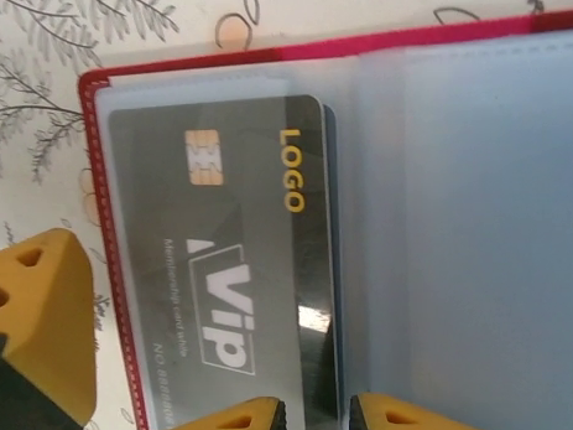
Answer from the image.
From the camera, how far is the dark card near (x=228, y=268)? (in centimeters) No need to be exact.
Approximately 10 cm.
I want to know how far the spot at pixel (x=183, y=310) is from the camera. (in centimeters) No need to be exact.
Approximately 11 cm.
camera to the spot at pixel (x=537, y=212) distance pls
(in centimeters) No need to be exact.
Approximately 7 cm.
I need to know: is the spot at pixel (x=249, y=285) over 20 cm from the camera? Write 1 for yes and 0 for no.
0
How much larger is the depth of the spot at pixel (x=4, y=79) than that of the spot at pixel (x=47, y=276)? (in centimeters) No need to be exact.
Approximately 5 cm.
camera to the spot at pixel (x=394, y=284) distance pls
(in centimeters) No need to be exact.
Approximately 9 cm.
